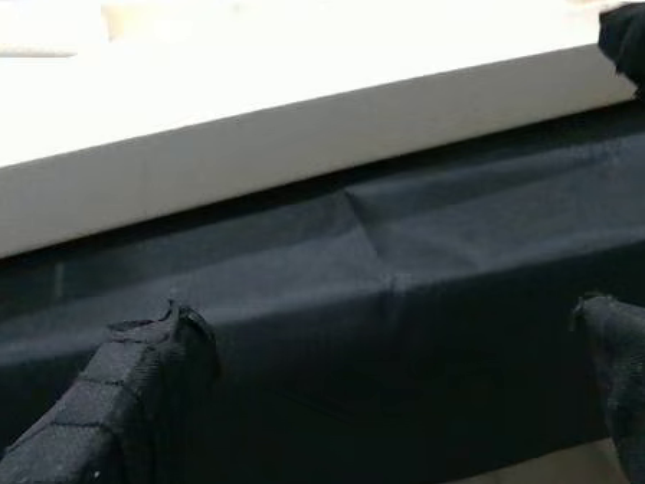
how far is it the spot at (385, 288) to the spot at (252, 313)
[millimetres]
39 millimetres
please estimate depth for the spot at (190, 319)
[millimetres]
96 millimetres
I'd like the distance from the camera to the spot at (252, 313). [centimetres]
16.5 centimetres
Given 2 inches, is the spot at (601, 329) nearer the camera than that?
no
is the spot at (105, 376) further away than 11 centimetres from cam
no
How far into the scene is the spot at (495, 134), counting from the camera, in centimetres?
23.9 centimetres
